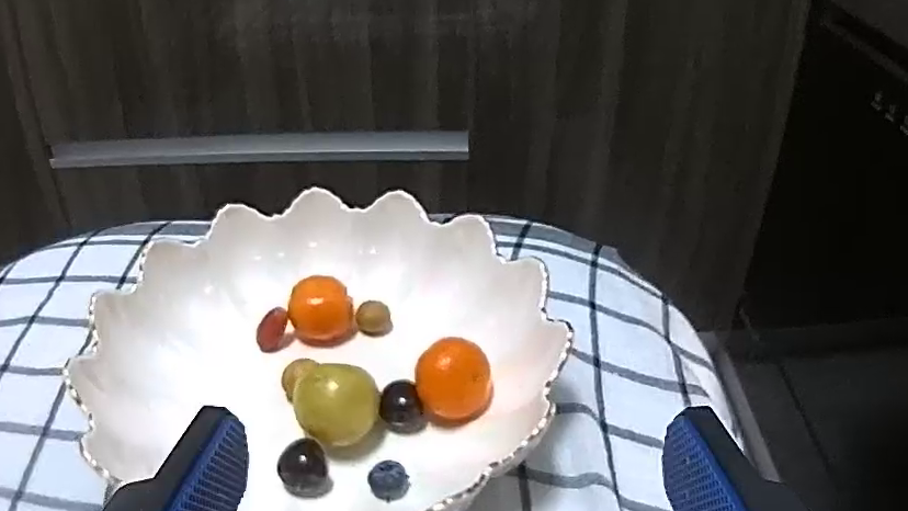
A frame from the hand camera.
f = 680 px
If this image were displayed normally, would the part of the white scalloped dish at pixel x=173, y=341 show up on the right or left half?
Answer:
left
Is the white scalloped dish at pixel x=173, y=341 neither right of the centre nor in the exact middle of the photo?
Answer:
yes
